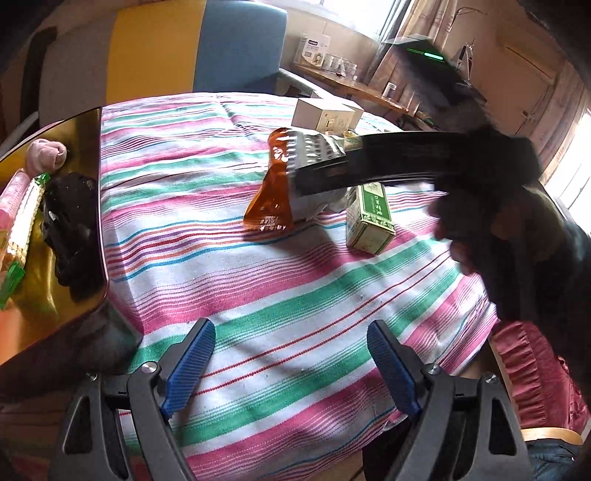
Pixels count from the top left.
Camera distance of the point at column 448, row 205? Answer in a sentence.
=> That's 11.7 cm.
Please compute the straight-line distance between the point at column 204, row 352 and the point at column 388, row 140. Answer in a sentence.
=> That's roughly 13.2 cm.
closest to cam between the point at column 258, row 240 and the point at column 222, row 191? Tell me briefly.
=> the point at column 258, row 240
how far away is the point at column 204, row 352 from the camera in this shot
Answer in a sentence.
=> I'd say 9.8 cm.
